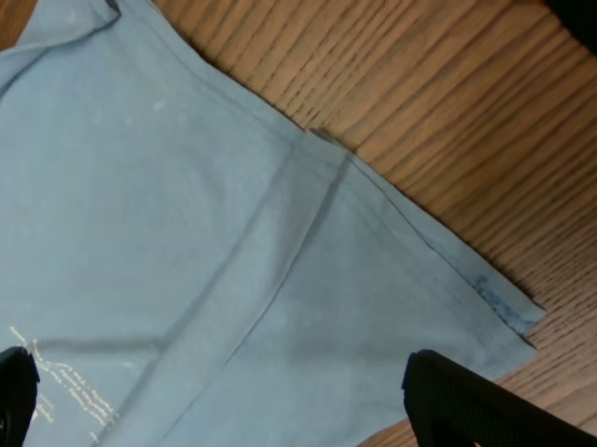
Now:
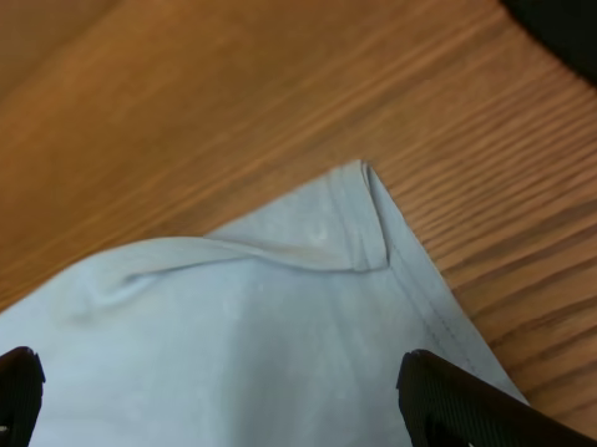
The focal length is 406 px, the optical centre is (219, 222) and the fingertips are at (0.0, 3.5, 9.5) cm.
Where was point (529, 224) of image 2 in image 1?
out of view
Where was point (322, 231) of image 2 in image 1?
[72, 12]
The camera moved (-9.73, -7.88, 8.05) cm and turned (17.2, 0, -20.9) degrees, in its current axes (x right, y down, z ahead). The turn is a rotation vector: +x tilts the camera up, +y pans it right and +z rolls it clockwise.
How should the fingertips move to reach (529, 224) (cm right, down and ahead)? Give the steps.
Match in image 1: out of view, so can't triangulate
Depth by eye ≈ 16.0 cm
Right of the camera ≈ 12.4 cm
Down from the camera ≈ 0.1 cm
Offset = (right, down, depth) − fingertips = (12.4, 0.1, 16.0) − (0.0, 3.5, 9.5) = (12.4, -3.4, 6.5) cm
Would the fingertips close on that exact spot? no
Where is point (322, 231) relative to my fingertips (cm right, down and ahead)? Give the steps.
Match in image 1: (72, 12)
Lens distortion: small
Without the rotation = (72, 12) rotated by (-17.2, 0, 20.9) degrees = (143, 114)
Disparity in x = 143 − 322 = -179 px
Pixels from centre = 143 − 219 = -76 px
Depth = (focal length × move right − pixels from centre × move ahead) / disparity = (406 × (-9.73) − (-76) × 8.05) / (-179) = (-3950.38 − (-611.8)) / (-179) = -3338.58 / (-179) = 18.7 cm
Right of the camera = (x − centre x) × depth / focal length = (322 − 219) × 18.7 / 406 = 4.7 cm
Down from the camera = (y − centre y) × depth / focal length = (231 − 222) × 18.7 / 406 = 0.4 cm
Offset = (right, down, depth) − fingertips = (4.7, 0.4, 18.7) − (0.0, 3.5, 9.5) = (4.7, -3.1, 9.2) cm
Would the fingertips close on that exact spot? no
